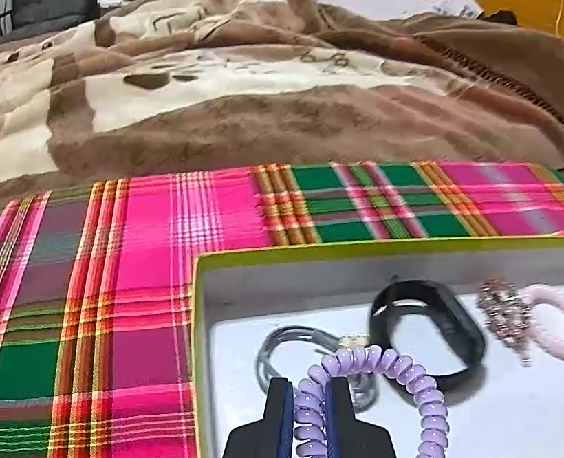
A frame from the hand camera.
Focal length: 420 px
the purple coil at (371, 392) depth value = 17.9 cm
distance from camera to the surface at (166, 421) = 16.4 cm
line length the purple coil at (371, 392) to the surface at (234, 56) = 80.6 cm
